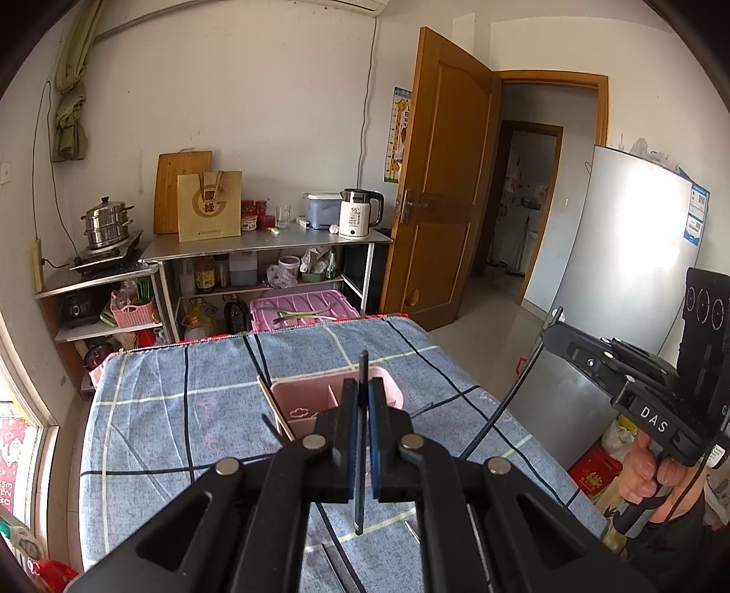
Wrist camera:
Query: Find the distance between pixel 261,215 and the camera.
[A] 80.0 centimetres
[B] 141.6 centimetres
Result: B
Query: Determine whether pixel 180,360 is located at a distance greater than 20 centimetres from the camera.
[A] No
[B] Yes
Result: B
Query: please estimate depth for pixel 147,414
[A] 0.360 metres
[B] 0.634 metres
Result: A
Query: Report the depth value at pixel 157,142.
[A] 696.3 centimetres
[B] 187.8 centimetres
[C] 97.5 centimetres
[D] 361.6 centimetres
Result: C
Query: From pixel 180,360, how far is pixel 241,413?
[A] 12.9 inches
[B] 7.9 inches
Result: B
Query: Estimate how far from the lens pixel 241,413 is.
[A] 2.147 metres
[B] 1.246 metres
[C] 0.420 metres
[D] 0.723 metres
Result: C
